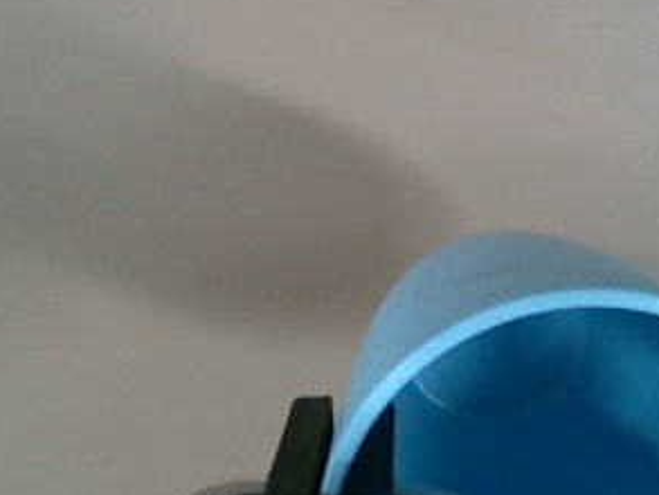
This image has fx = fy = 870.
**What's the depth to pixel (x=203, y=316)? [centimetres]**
Around 28.7 cm

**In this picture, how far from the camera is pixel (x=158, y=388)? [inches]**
Around 11.6 in

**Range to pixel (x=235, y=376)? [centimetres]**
Around 29.2 cm

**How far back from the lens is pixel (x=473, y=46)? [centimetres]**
Around 25.7 cm

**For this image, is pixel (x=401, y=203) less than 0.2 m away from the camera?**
No

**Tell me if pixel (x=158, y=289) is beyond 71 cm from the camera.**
No

